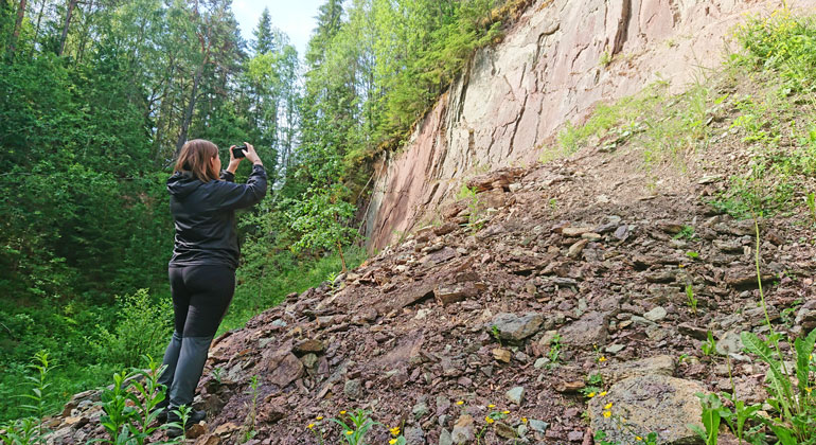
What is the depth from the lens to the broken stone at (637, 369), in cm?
204.3
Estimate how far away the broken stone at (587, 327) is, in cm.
244.2
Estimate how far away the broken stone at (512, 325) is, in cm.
262.6
